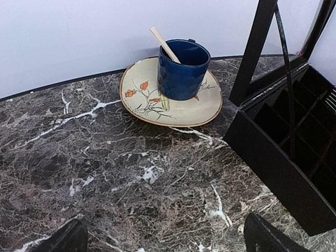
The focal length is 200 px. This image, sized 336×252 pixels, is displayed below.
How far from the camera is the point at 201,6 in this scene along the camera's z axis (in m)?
0.390

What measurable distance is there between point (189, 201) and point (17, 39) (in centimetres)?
41.8

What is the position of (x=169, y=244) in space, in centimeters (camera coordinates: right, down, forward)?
(0.3, 15.5, 23.3)

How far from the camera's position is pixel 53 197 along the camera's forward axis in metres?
0.247

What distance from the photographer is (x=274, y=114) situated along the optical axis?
0.327 metres

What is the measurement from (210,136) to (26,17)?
40.2cm

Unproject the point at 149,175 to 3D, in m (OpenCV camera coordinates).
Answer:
(-0.027, 0.072, 0.292)

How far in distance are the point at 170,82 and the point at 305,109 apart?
11.14 inches

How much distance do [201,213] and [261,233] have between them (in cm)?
20.6

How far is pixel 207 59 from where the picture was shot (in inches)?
13.24

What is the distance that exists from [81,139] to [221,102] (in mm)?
258

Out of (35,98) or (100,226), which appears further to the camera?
(35,98)

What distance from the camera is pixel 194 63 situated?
0.370 meters

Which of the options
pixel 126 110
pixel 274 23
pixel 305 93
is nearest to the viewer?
pixel 274 23

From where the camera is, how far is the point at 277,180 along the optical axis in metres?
0.273

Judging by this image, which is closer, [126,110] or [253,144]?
[253,144]

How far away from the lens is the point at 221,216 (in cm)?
26.3

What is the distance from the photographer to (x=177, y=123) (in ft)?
1.085

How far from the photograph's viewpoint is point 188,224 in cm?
25.3

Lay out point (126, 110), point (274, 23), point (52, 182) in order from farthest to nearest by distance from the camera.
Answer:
point (126, 110) > point (52, 182) > point (274, 23)

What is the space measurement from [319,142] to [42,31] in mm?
577

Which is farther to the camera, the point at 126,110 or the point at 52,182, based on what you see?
the point at 126,110

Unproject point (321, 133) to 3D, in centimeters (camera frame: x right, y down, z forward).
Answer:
(31.0, 1.6, 32.5)
